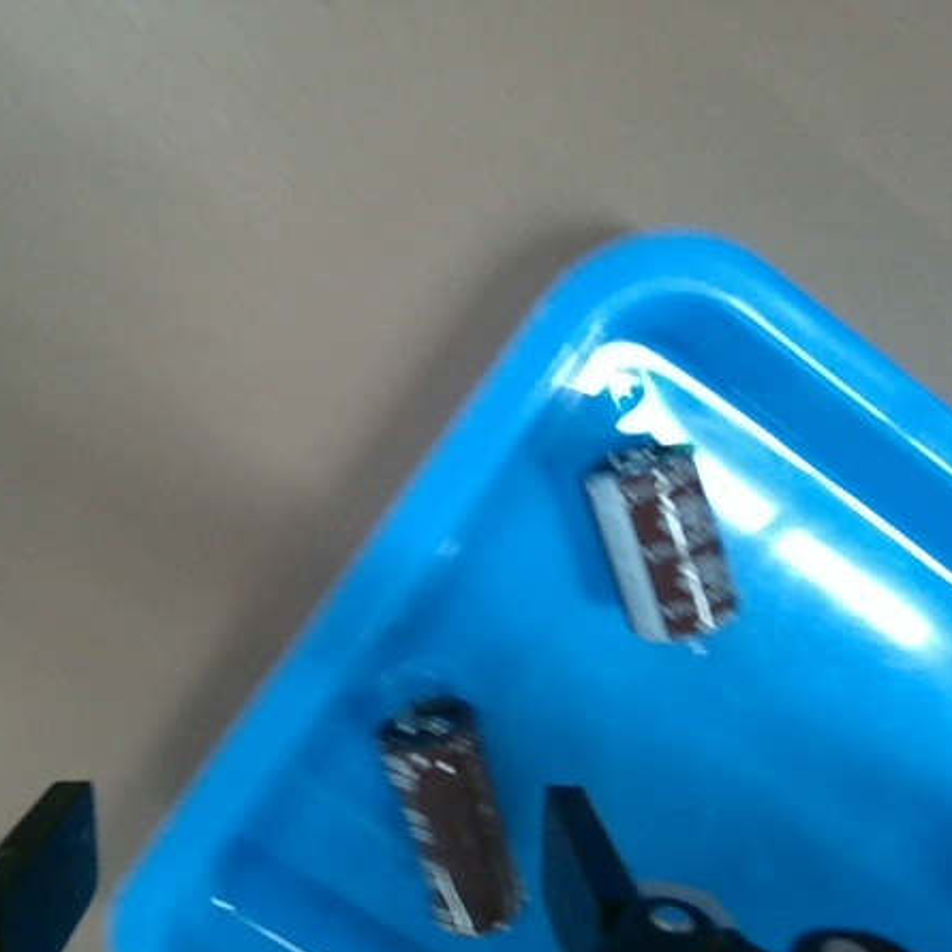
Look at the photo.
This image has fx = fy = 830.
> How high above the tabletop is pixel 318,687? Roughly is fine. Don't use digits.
thirty-five millimetres
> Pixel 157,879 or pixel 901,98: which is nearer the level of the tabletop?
pixel 901,98
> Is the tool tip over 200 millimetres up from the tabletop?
no
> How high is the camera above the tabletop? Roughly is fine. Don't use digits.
two hundred thirty-one millimetres
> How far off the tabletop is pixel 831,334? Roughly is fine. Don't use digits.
thirty-five millimetres
